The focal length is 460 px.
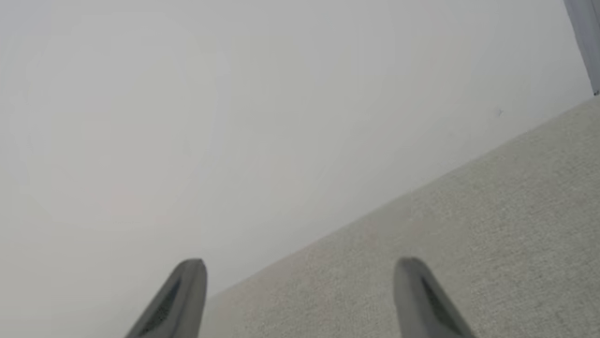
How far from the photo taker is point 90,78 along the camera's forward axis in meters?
0.52

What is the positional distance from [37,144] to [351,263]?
1.375 ft

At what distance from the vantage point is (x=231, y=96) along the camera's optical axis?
536mm

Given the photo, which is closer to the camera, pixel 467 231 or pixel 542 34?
pixel 467 231

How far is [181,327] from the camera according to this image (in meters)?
0.09

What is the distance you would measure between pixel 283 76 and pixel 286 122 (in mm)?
54

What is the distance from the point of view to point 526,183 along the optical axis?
1.101 ft

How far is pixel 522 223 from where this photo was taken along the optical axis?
303 millimetres

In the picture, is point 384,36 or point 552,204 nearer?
point 552,204

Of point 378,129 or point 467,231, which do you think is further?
point 378,129

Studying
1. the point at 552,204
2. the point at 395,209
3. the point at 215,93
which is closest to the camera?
the point at 552,204

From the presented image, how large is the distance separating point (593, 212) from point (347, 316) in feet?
0.55

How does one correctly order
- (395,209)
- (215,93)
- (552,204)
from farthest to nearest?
(215,93) > (395,209) > (552,204)

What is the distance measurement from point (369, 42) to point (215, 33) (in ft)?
0.55

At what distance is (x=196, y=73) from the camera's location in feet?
1.72

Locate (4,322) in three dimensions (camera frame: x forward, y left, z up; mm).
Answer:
(672, 447, -232)

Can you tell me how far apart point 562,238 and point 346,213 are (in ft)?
1.13

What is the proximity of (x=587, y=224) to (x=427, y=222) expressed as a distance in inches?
4.48

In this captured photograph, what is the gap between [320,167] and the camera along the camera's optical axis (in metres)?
0.57

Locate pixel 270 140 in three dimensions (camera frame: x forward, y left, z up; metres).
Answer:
(0.559, 0.036, 0.033)

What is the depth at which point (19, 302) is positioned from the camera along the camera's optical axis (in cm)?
65.7

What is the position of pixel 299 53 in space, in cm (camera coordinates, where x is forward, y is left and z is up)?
(51.7, 0.2, 12.7)

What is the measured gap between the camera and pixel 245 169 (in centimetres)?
57.5
